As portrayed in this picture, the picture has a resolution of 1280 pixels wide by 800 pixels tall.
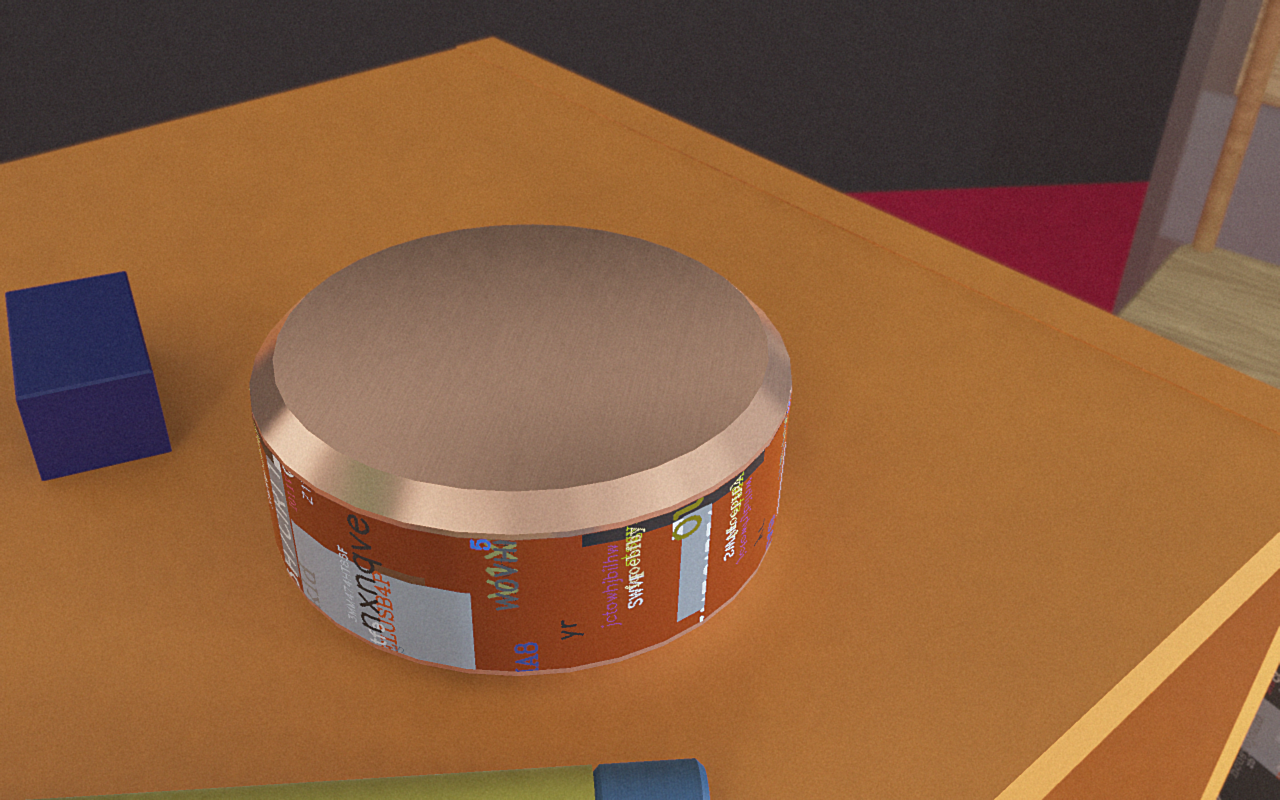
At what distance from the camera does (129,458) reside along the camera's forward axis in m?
0.22

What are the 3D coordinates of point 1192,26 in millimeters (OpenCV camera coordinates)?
(1201, -812, 2695)

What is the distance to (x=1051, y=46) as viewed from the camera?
2677mm

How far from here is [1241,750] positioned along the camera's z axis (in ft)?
1.24

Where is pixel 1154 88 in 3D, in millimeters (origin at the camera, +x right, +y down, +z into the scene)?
(1149, -695, 2769)

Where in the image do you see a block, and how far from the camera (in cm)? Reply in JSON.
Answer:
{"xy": [83, 375], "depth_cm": 21.3}

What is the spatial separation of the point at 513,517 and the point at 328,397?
0.04 m

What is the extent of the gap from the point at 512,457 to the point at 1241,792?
1.030ft

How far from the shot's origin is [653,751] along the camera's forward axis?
6.83 inches

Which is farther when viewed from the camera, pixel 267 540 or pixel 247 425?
pixel 247 425

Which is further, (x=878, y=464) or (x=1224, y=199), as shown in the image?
(x=1224, y=199)

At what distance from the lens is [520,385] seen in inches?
7.26

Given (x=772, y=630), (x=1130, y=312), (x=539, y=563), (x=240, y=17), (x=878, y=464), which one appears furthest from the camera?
(x=240, y=17)

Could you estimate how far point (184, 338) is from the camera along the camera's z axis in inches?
10.12

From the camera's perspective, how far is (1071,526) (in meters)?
0.21

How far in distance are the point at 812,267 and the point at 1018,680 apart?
12.7 cm

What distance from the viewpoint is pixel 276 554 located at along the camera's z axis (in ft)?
0.67
